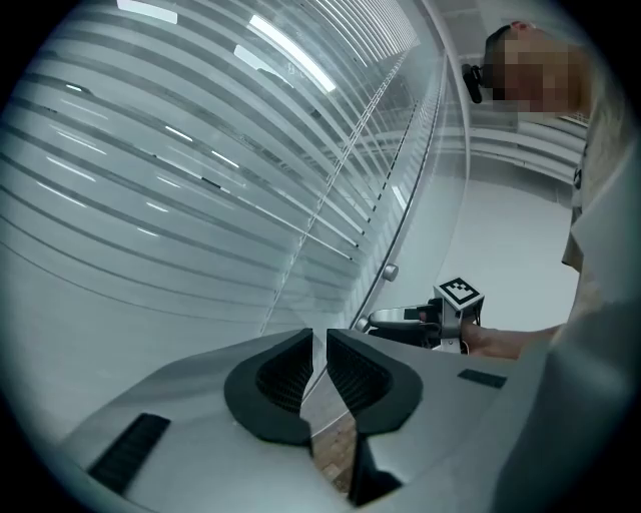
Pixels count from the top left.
**Question:** How far off is the spot at pixel (397,203) from whoever took this picture (centimetres)? Roughly is fine. Return JSON.
**Answer:** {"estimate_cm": 27}

**Question:** Can you tell how far the spot at pixel (337,340) is from the camera (centimetres)? Roughly is fine. Return JSON.
**Answer:** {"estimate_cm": 9}

**Question:** How far is the spot at pixel (263,299) from where the picture was taken (centimetres)? Roughly is fine. Return JSON.
**Answer:** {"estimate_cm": 17}

**Question:** distance camera the spot at pixel (272,118)
Report lengths in centimetres. Roughly is fine. Return JSON.
**Answer:** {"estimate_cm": 10}

**Question:** What's the camera-distance offset of the spot at pixel (277,199) beyond the spot at pixel (188,175) (centimetres)? Roughly is fine. Return JSON.
**Answer:** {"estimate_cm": 6}

**Question:** Find the real distance, not the image one, between the spot at pixel (431,147) and the spot at pixel (188,175). Report lengths in centimetres. Roughly is fine. Return JSON.
**Answer:** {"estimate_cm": 43}

